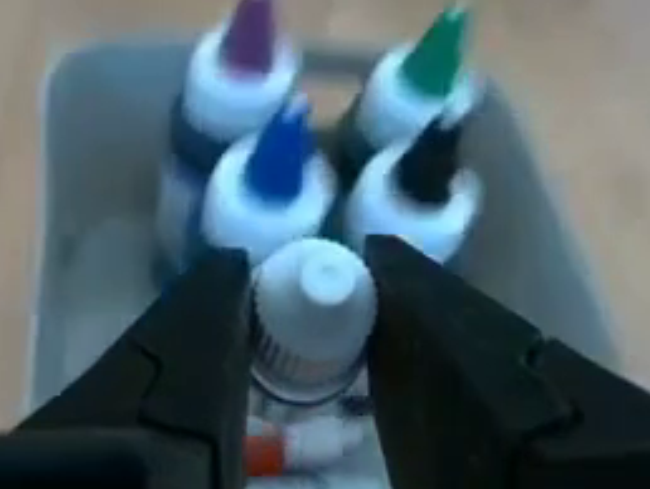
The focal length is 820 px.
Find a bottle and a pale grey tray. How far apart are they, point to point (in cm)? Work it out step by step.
Bottle: pixel (414, 195), depth: about 18.6 cm
Pale grey tray: pixel (112, 86), depth: about 24.1 cm
Difference in the image plane: about 8.1 cm
Depth difference = 24.1 - 18.6 = 5.5 cm
Distance = sqrt(difference in the image plane^2 + depth difference^2) = sqrt(8.1^2 + 5.5^2) = 9.8 cm
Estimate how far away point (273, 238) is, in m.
0.182
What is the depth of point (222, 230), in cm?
18.5
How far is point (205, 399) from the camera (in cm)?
6.4
